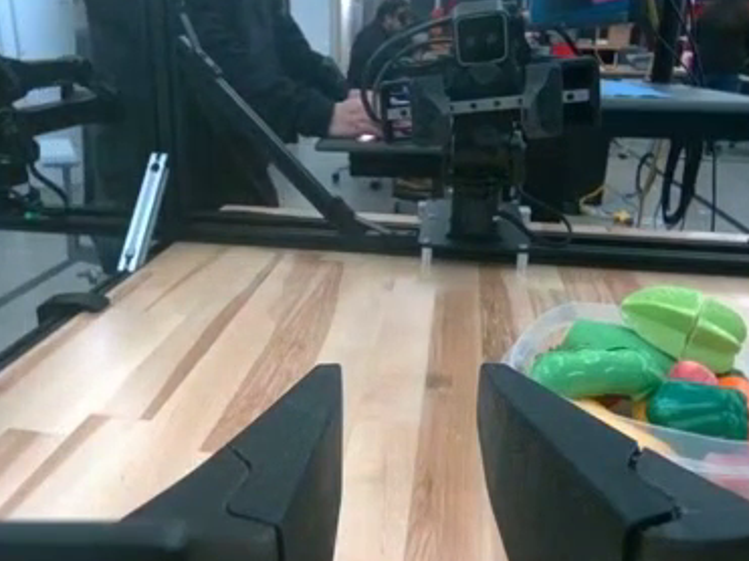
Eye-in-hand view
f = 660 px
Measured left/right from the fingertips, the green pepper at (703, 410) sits 18.6 cm to the right.
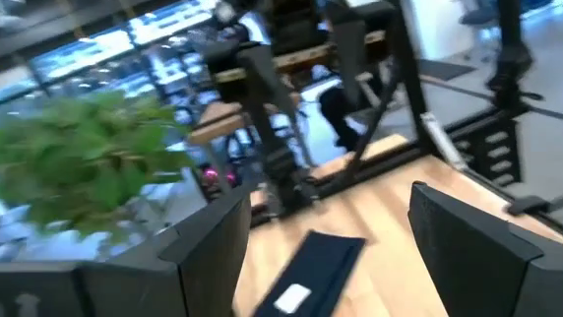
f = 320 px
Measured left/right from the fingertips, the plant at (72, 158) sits 23.5 cm to the left.
